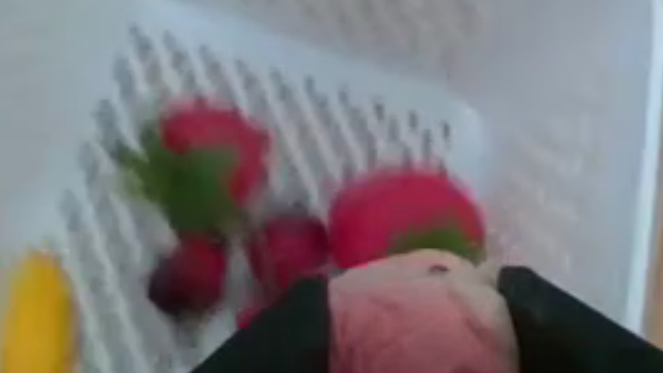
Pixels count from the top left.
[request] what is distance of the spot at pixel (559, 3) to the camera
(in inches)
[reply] 8.1in
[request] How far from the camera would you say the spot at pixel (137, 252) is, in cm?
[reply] 21.9cm
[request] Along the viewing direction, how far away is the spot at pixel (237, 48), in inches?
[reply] 9.7in
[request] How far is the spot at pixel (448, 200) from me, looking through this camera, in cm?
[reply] 21.8cm
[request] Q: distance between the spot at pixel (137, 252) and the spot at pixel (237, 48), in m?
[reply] 0.070m
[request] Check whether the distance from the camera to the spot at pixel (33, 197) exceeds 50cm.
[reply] No
